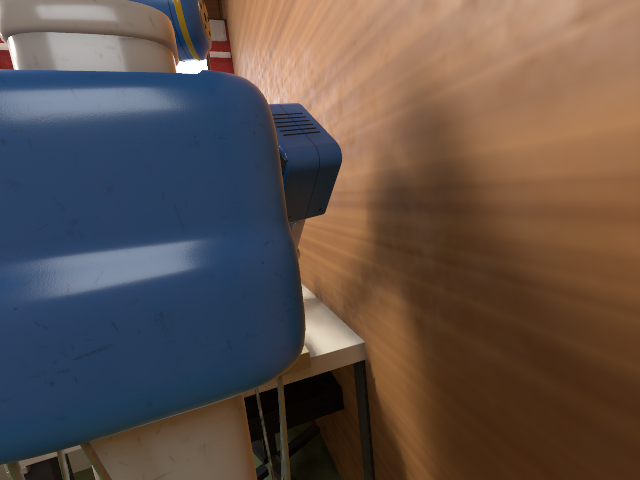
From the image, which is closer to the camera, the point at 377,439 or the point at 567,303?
the point at 567,303

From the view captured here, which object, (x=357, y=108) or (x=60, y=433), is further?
(x=357, y=108)

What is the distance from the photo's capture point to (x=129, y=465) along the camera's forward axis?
300 mm

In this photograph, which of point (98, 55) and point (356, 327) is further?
point (356, 327)

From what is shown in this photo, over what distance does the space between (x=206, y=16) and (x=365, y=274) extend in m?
0.58

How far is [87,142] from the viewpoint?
222 millimetres

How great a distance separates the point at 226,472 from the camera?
0.34m

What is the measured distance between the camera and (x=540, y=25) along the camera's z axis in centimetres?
28.6

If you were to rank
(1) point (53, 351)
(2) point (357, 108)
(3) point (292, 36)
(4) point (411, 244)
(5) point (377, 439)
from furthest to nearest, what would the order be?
1. (3) point (292, 36)
2. (5) point (377, 439)
3. (2) point (357, 108)
4. (4) point (411, 244)
5. (1) point (53, 351)

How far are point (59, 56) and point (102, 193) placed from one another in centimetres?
13.5

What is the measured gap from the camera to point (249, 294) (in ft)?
0.85

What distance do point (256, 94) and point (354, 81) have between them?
1.406ft

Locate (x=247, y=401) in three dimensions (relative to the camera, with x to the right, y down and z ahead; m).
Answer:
(-0.243, 0.540, 1.013)

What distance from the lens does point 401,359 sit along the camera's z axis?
62.5cm

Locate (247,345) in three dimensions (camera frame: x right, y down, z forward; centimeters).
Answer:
(-6.3, 9.1, 26.3)

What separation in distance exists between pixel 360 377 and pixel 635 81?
30.99 inches

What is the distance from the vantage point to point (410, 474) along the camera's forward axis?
0.67 m

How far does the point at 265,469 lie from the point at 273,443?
10.7cm

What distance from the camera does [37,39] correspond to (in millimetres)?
250

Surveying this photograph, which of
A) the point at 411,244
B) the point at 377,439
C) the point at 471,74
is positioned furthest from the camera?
the point at 377,439

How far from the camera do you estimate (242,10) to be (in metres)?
1.65

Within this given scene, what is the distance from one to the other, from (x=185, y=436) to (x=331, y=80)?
2.435ft

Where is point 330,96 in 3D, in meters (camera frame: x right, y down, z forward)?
(0.026, -0.357, 0.752)
